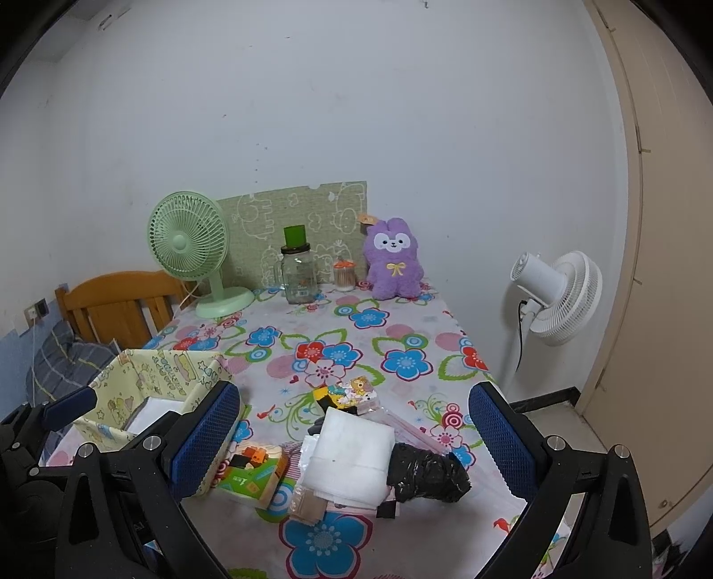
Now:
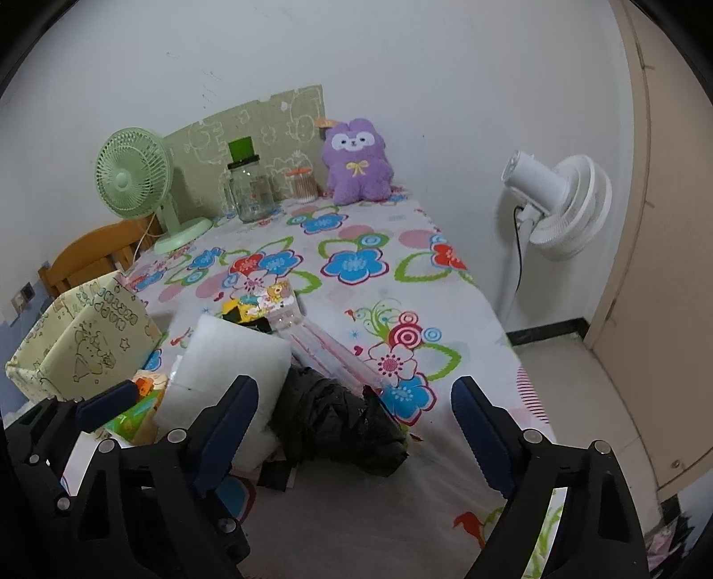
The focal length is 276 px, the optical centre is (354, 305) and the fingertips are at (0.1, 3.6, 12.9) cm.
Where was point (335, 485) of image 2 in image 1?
[425, 511]
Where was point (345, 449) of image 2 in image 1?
[437, 489]
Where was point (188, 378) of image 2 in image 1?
[330, 454]
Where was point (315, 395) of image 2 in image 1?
[422, 460]
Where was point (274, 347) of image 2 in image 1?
[386, 432]
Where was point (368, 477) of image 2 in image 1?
[444, 504]
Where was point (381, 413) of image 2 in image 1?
[461, 466]
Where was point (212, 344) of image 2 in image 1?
[345, 431]
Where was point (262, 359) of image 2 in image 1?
[380, 440]
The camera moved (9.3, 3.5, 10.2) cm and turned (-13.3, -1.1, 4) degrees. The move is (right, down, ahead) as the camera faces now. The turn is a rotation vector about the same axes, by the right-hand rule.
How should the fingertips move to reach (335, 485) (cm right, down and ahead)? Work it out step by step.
Match in image 1: (425, 511)
Lens distortion: too large to triangulate
Estimated depth ≈ 13.4 cm
Right of the camera ≈ -1.1 cm
Down from the camera ≈ 10.4 cm
From the fingertips = (right, down, depth) - fingertips = (-1.1, 10.4, 13.4) - (0.1, 3.6, 12.9) = (-1.2, 6.8, 0.5) cm
Would the fingertips close on that exact spot? no
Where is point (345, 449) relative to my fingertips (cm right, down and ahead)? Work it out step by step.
Match in image 1: (437, 489)
Lens distortion: too large to triangulate
Estimated depth ≈ 12.0 cm
Right of the camera ≈ -0.4 cm
Down from the camera ≈ 7.0 cm
From the fingertips = (right, down, depth) - fingertips = (-0.4, 7.0, 12.0) - (0.1, 3.6, 12.9) = (-0.5, 3.4, -0.9) cm
Would the fingertips close on that exact spot? no
